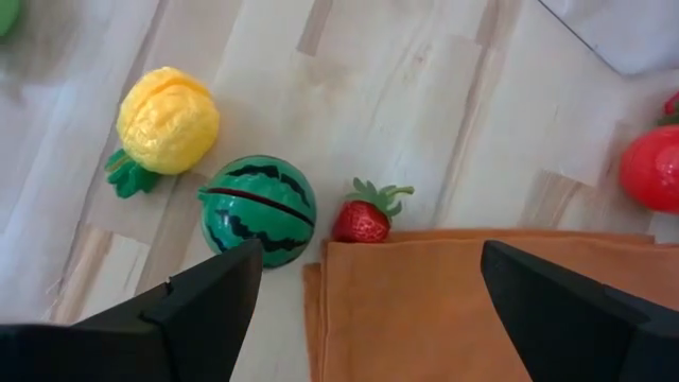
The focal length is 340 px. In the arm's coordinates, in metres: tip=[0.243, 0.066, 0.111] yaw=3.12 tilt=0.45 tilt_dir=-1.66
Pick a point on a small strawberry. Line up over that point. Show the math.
Small strawberry: at (362, 226)
Spot straight below the gripper: (355, 242)
Offset right in the picture ≈ 0.004 m
Offset up in the picture ≈ 0.009 m
Picture right, in the arm's axes = (cos(yaw), sin(yaw)) = (cos(3.12), sin(3.12)) = (-1.000, 0.022)
Picture up, in the arm's axes = (-sin(yaw), cos(yaw)) = (-0.022, -1.000)
Move = offset right * picture right + offset up * picture up = 0.004 * (-1.000, 0.022) + 0.009 * (-0.022, -1.000) = (-0.004, -0.009) m
Target = tip + move = (0.243, 0.066) + (-0.004, -0.009) = (0.239, 0.057) m
Distance to move = sqrt((-0.004)^2 + (-0.009)^2) = 0.010 m
Lined up already (within 0.02 m)? 0.010 < 0.02, so yes
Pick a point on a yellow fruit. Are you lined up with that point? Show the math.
Yellow fruit: at (168, 118)
Spot straight below the gripper: (355, 242)
Offset right in the picture ≈ -0.097 m
Offset up in the picture ≈ 0.065 m
Picture right, in the arm's axes = (cos(yaw), sin(yaw)) = (cos(3.12), sin(3.12)) = (-1.000, 0.022)
Picture up, in the arm's axes = (-sin(yaw), cos(yaw)) = (-0.022, -1.000)
Move = offset right * picture right + offset up * picture up = -0.097 * (-1.000, 0.022) + 0.065 * (-0.022, -1.000) = (0.096, -0.067) m
Target = tip + move = (0.243, 0.066) + (0.096, -0.067) = (0.339, -0.001) m
Distance to move = sqrt(0.096^2 + (-0.067)^2) = 0.117 m
Lined up (within 0.02 m)? 0.117 >= 0.02, so no
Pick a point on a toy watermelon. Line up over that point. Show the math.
Toy watermelon: at (258, 197)
Spot straight below the gripper: (355, 242)
Offset right in the picture ≈ -0.049 m
Offset up in the picture ≈ 0.023 m
Picture right, in the arm's axes = (cos(yaw), sin(yaw)) = (cos(3.12), sin(3.12)) = (-1.000, 0.022)
Picture up, in the arm's axes = (-sin(yaw), cos(yaw)) = (-0.022, -1.000)
Move = offset right * picture right + offset up * picture up = -0.049 * (-1.000, 0.022) + 0.023 * (-0.022, -1.000) = (0.048, -0.024) m
Target = tip + move = (0.243, 0.066) + (0.048, -0.024) = (0.291, 0.042) m
Distance to move = sqrt(0.048^2 + (-0.024)^2) = 0.054 m
Lined up already (within 0.02 m)? 0.054 >= 0.02, so no
